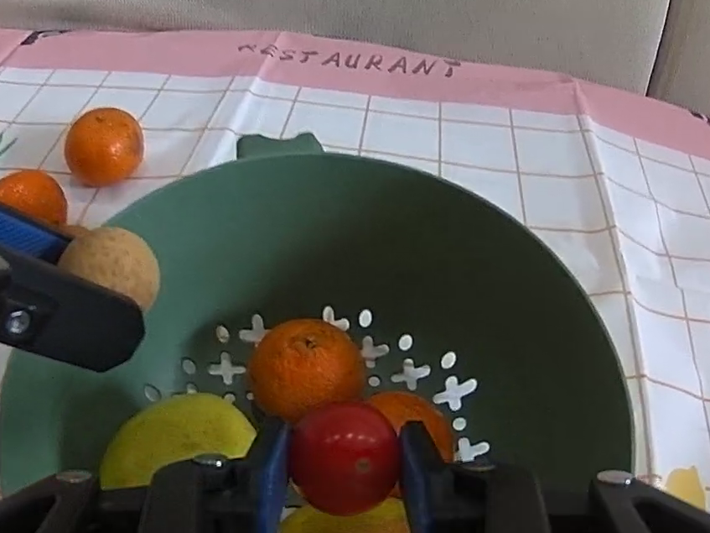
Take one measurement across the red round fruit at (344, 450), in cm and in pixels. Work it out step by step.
Actual size: about 2.6 cm
Edges: (344, 402), (344, 515)
Size in pixels = 515 - 402 = 113 px
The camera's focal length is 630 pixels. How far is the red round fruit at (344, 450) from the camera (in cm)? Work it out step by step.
Distance = focal length * actual size / size in pixels = 630 * 2.6 / 113 = 14.5 cm
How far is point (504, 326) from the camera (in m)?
0.24
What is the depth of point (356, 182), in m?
0.24
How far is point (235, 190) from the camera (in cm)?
23.6
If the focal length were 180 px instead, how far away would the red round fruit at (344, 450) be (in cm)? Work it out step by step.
Distance = focal length * actual size / size in pixels = 180 * 2.6 / 113 = 4.1 cm
